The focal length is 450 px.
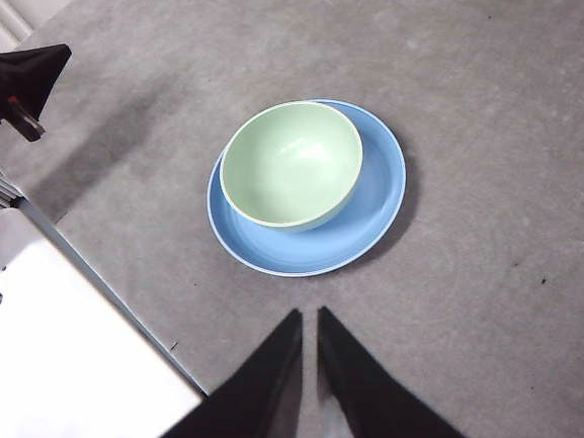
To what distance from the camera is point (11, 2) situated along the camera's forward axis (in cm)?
126.8

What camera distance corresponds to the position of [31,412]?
17.23 inches

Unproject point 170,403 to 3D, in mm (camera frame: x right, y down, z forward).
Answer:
(-107, 162, 409)

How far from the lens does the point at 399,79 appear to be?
50.4cm

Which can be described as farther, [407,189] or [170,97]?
[170,97]

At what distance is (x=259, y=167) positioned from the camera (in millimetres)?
464

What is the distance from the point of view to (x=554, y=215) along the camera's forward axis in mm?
394

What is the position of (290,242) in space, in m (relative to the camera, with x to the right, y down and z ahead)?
(-0.001, 0.023, 0.442)

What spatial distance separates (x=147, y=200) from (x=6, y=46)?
1135 millimetres

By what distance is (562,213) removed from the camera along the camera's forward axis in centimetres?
39.4

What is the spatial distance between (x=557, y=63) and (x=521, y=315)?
0.890 ft

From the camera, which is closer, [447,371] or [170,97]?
[447,371]

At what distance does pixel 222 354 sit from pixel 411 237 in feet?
0.667

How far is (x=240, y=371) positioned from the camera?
89 millimetres

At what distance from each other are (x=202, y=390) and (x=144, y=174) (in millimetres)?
255

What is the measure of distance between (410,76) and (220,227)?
0.874ft

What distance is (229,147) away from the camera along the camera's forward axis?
44.1cm

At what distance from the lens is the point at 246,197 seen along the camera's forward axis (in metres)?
0.443

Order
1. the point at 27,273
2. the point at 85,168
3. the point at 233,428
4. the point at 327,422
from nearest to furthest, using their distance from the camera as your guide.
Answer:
the point at 233,428 → the point at 327,422 → the point at 27,273 → the point at 85,168

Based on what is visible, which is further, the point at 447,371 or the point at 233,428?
the point at 447,371

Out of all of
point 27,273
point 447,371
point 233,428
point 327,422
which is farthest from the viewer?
point 27,273

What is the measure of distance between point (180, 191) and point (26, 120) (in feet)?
0.516

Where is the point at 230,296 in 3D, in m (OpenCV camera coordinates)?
(-0.059, 0.075, 0.441)
